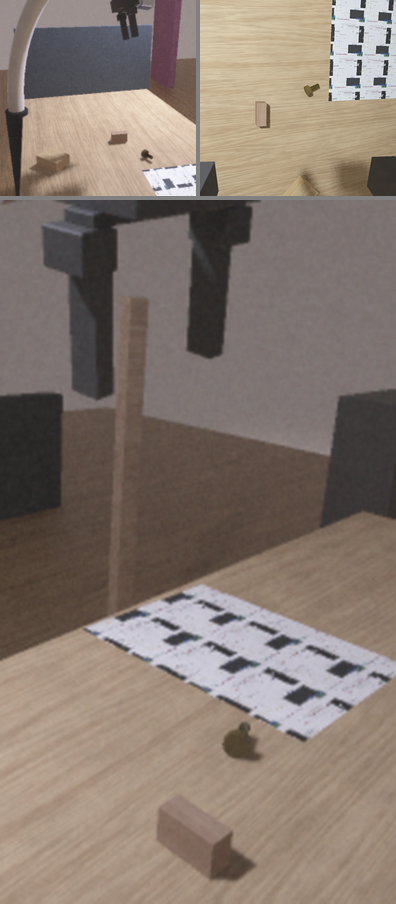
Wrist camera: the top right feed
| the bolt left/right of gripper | Right |
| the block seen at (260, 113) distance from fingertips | 30.0 cm |
